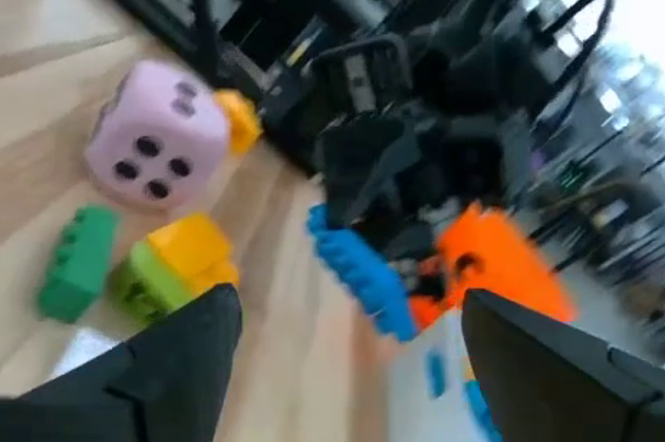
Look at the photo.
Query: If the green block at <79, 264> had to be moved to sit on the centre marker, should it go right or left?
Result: Right
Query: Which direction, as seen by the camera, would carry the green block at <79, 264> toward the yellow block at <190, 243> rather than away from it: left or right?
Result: Right
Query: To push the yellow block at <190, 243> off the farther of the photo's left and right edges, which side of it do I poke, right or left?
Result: Left
